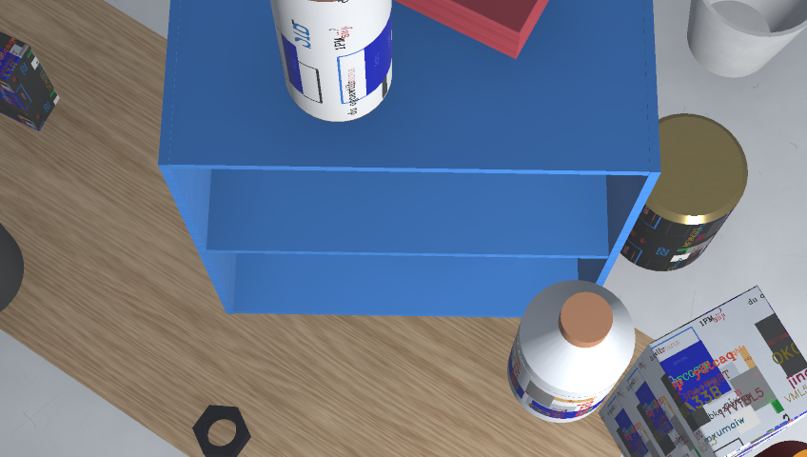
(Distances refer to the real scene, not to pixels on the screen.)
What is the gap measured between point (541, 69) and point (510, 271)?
279 millimetres

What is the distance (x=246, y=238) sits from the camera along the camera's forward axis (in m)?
0.81

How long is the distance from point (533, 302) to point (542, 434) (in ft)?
0.40

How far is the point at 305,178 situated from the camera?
818 millimetres

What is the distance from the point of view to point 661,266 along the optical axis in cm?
93.6

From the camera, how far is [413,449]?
912 mm

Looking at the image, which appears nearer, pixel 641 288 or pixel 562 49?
pixel 562 49

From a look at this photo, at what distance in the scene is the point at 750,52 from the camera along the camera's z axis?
940 millimetres

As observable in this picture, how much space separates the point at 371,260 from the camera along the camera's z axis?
947 mm

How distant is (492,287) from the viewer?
3.089 ft

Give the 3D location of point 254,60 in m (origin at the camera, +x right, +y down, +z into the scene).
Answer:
(-0.074, -0.084, 0.690)

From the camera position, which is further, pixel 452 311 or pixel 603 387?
pixel 452 311

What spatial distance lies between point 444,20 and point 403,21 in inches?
0.84

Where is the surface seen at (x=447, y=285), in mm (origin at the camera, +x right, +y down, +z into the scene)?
(30, 39, 942)

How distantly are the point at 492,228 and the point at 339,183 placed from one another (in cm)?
9.4

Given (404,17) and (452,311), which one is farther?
(452,311)

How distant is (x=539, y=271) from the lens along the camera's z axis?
3.101 ft
